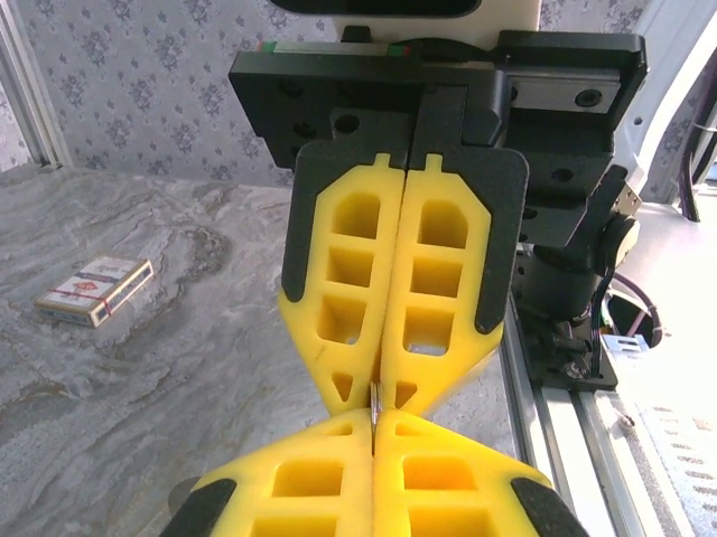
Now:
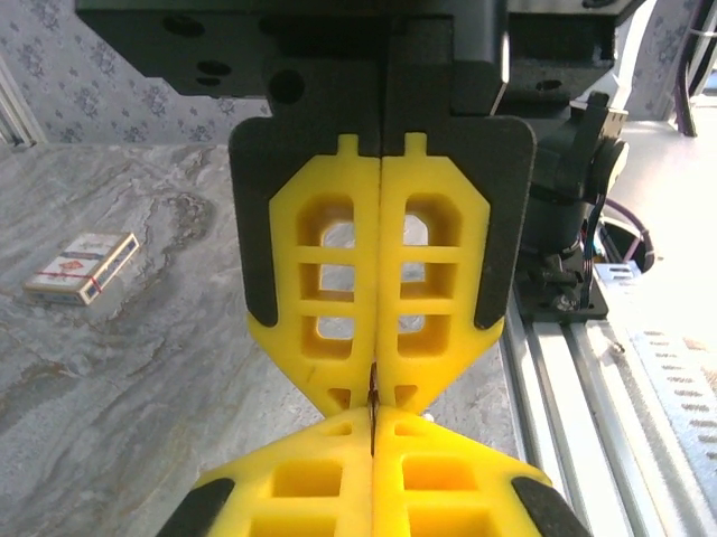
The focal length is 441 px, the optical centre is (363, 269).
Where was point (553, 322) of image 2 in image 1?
[563, 389]
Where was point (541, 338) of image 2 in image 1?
[550, 404]
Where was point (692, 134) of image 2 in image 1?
[696, 219]
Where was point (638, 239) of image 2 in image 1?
[644, 314]
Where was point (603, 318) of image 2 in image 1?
[612, 389]
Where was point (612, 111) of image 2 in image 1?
[628, 185]
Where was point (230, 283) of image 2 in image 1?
[241, 319]
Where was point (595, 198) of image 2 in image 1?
[604, 270]
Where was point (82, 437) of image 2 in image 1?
[75, 464]
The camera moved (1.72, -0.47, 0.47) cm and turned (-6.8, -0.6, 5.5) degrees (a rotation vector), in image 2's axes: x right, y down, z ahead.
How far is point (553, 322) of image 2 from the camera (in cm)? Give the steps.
Match in image 1: (563, 389)
Lens distortion: small
Corrected for the turn = (563, 389) rotated by (6.8, 0.6, -5.5) degrees = (572, 315)
Shift in x = 572 - 553 = 19 px
Pixels from centre = 572 - 363 = 209 px
Depth = (focal length * move right - pixels from centre * move ahead) / shift = (441 * 1.72 - 209 * 0.47) / 19 = (758.52 - 98.23) / 19 = 660.29 / 19 = 34.8 cm
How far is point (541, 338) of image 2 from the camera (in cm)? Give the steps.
Match in image 1: (550, 404)
Lens distortion: small
Corrected for the turn = (550, 404) rotated by (6.8, 0.6, -5.5) degrees = (560, 331)
Shift in x = 560 - 541 = 19 px
Pixels from centre = 560 - 363 = 197 px
Depth = (focal length * move right - pixels from centre * move ahead) / shift = (441 * 1.72 - 197 * 0.47) / 19 = (758.52 - 92.59) / 19 = 665.93 / 19 = 35.0 cm
